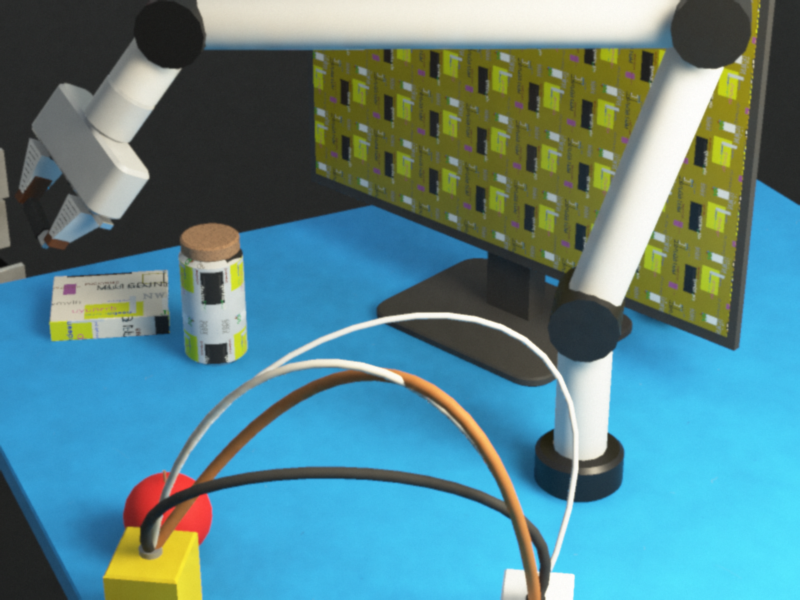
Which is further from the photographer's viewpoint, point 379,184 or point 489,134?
point 379,184

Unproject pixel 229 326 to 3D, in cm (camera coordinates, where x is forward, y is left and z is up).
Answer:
(166.7, 16.2, -2.5)

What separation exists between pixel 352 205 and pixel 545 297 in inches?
93.38

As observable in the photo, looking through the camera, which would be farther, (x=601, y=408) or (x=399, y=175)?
(x=399, y=175)

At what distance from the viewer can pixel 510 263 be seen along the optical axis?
1734 mm

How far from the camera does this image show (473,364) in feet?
5.54

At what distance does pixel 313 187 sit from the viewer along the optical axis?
4.23m

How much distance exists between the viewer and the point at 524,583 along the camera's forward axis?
1.29 m

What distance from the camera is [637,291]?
161.7 cm

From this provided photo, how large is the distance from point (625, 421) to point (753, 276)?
33.1 centimetres

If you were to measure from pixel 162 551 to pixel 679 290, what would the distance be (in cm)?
54.7

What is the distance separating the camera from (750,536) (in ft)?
4.74

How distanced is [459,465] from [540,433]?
0.09 m

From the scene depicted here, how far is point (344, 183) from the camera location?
1850 millimetres

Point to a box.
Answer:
(110, 305)

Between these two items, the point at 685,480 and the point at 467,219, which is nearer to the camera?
the point at 685,480

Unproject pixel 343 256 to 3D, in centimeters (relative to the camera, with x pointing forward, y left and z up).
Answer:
(189.4, 6.1, 4.7)

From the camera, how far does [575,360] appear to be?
1425mm
